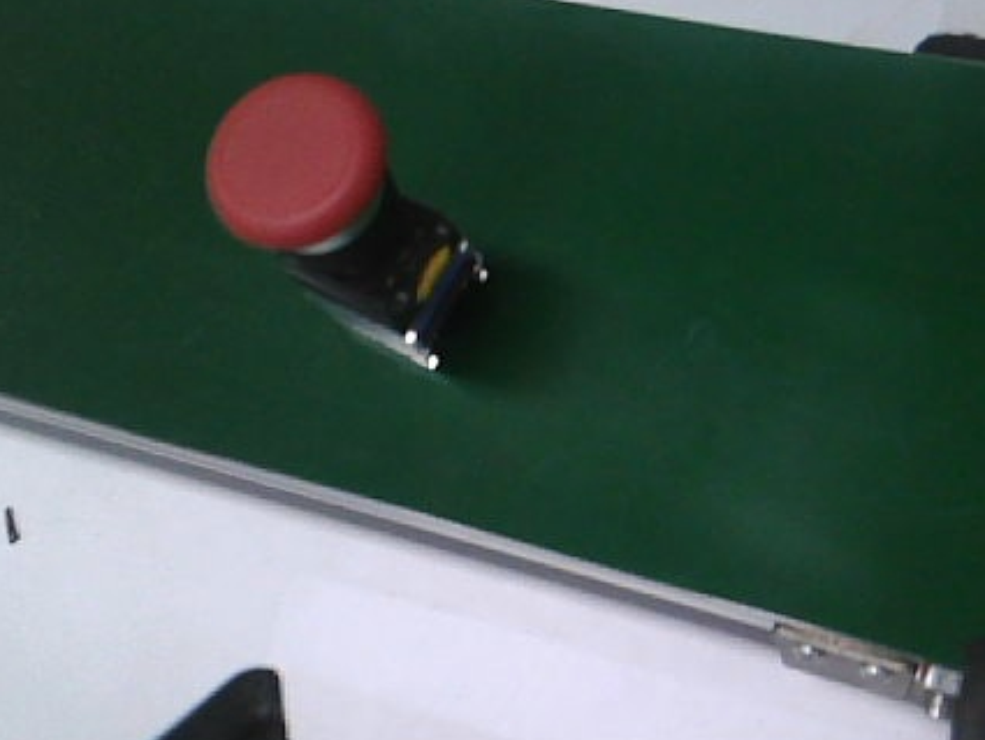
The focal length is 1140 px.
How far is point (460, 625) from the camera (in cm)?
34.8
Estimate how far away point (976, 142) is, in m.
0.288
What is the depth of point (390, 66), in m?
0.325
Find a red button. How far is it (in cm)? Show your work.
Pixel: (297, 156)
Opposite edges: (207, 162), (385, 162)
Span in the image = 385 - 207 = 178 px
Real span: about 3.7 cm
Distance from the camera = focal length * real span / span in the image = 1140 * 3.7 / 178 = 23.7 cm
